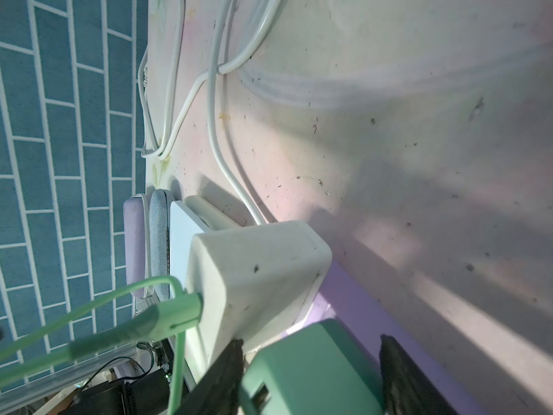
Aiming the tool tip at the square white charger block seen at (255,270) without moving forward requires 2.0 cm left and 3.1 cm up.
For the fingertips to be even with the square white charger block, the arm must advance 0.7 cm.
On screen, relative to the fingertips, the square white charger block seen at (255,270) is higher.
